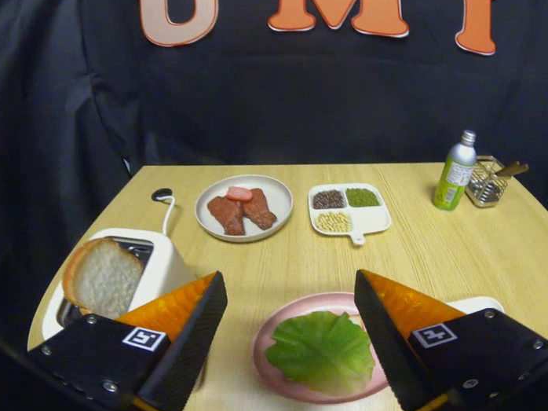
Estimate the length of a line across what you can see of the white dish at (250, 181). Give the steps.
True size: about 19.9 cm
Edges: (195, 208), (291, 208)
Size in pixels = 291 - 195 = 96 px
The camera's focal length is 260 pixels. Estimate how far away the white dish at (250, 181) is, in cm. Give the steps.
Distance from the camera = focal length * true size / size in pixels = 260 * 19.9 / 96 = 53.9 cm
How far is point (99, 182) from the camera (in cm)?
78.6
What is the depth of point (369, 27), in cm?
53.1
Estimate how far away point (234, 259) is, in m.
0.41
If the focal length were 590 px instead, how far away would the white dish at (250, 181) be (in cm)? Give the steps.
Distance from the camera = focal length * true size / size in pixels = 590 * 19.9 / 96 = 122.3 cm
